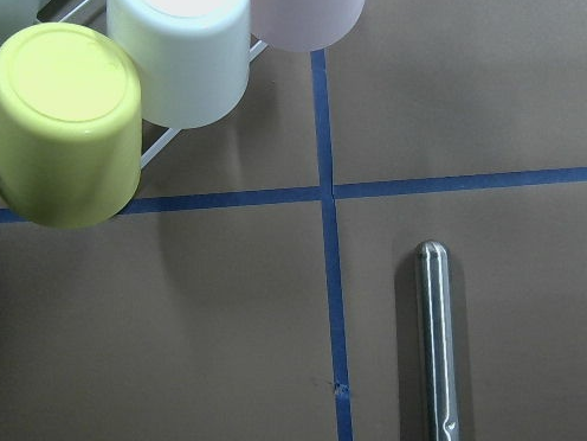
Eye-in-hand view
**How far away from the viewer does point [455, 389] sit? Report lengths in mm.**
355 millimetres

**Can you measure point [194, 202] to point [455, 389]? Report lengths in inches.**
8.4 inches

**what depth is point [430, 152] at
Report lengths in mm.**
374 millimetres

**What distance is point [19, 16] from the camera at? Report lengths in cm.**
30.8 centimetres

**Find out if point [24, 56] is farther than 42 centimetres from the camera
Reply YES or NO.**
NO

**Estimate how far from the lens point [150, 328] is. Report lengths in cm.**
37.6 centimetres

